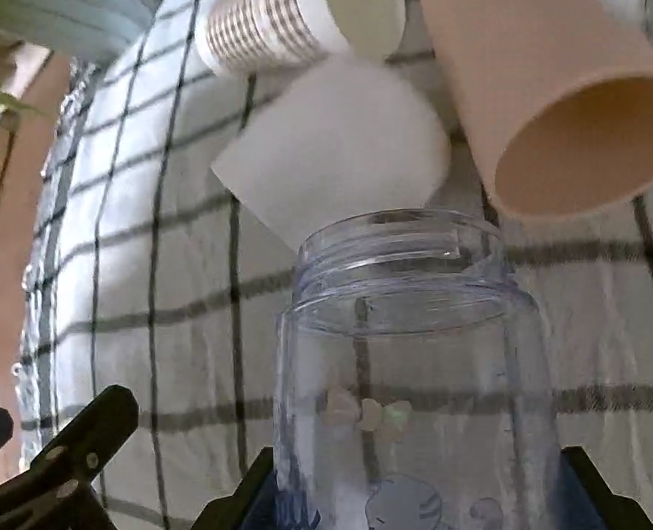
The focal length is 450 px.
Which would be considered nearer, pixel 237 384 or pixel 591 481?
pixel 591 481

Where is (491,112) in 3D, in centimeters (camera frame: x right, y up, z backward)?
(4.2, 4.2, -11.1)

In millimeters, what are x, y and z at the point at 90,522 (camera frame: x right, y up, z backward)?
(-71, -66, -100)

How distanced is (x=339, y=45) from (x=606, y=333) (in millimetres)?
156

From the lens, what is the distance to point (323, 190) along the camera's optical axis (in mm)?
132

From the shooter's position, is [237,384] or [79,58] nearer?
[237,384]

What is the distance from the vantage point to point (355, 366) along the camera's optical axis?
98 mm

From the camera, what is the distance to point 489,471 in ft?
0.270

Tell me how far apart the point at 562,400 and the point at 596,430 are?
16mm

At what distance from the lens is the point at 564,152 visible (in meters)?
0.148

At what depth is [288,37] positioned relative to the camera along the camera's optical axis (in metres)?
0.186

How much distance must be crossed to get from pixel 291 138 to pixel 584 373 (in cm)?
12.2

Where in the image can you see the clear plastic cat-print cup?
(414, 485)

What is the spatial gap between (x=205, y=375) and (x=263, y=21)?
0.164 m

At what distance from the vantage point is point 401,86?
0.134 metres

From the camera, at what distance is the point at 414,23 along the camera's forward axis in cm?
20.8

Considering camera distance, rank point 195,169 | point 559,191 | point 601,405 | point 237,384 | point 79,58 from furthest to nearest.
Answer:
point 79,58 > point 195,169 > point 237,384 > point 559,191 > point 601,405

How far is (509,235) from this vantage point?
0.512 ft
